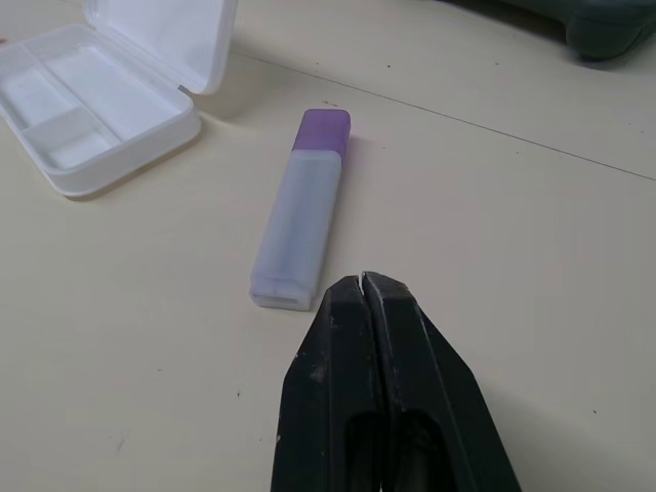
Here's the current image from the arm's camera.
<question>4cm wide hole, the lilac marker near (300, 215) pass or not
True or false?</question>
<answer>true</answer>
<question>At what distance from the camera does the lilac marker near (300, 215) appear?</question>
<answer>17.2cm</answer>
